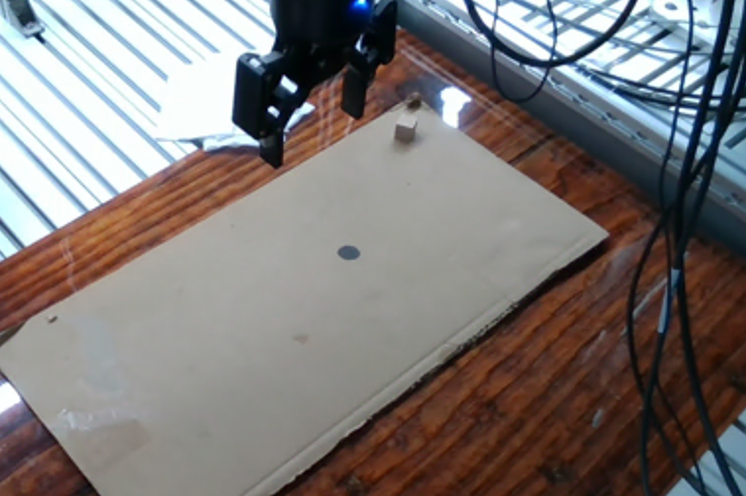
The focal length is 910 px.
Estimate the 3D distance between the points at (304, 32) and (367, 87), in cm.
12.0
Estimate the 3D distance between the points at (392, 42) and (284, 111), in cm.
11.3
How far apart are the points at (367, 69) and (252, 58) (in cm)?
11.9
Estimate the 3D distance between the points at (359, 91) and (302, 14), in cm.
13.2
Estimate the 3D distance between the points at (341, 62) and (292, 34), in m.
0.067
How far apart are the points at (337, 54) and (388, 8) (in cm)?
5.3
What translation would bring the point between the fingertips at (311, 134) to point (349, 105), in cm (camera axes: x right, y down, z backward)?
3.2, -2.8, -1.4
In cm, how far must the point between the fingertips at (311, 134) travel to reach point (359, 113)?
4.5
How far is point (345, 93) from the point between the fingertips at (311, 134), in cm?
4.7
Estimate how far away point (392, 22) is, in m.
0.702
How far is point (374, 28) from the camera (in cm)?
71.1
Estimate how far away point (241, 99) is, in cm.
66.8
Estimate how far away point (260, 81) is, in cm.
64.0
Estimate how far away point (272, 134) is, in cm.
69.7
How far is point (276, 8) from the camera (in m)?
0.635
